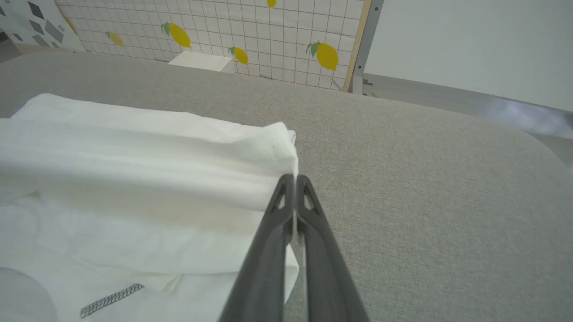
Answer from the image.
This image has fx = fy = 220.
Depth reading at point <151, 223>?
7.0 inches
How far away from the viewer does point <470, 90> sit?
35.8 inches
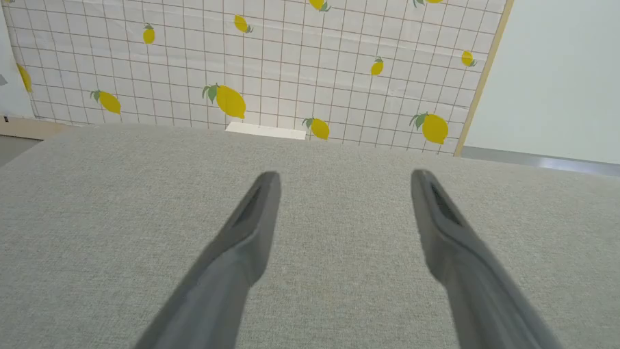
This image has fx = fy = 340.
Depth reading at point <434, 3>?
31.5 inches
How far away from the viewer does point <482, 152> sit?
47.1 inches
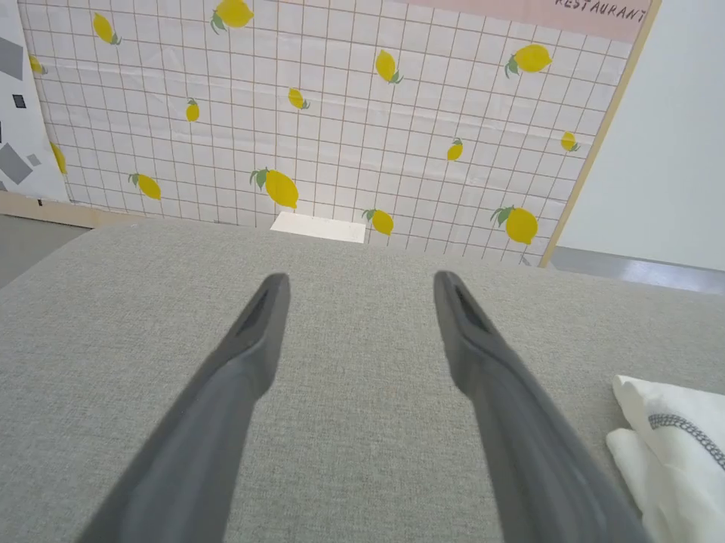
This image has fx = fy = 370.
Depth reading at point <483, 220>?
36.5 inches
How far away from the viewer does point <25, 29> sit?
28.4 inches
